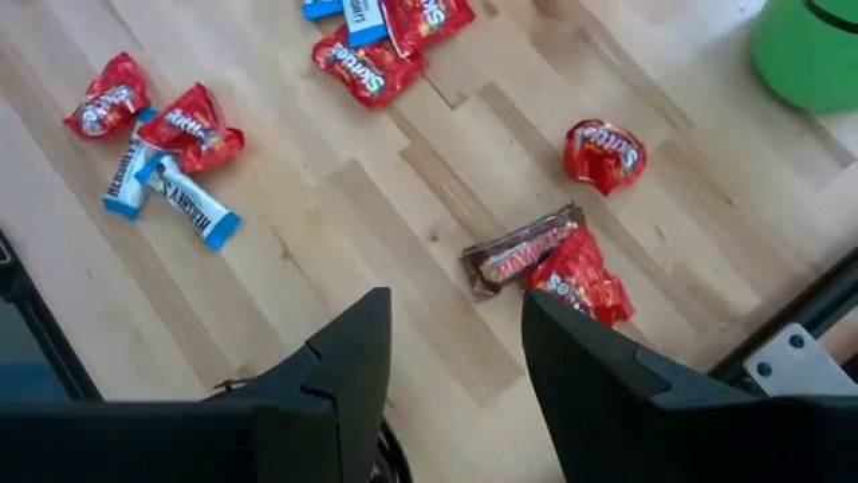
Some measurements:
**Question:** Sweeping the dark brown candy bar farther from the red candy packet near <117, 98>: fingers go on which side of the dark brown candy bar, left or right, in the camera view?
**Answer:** Left

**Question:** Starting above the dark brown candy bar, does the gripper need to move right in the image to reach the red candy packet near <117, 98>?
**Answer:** No

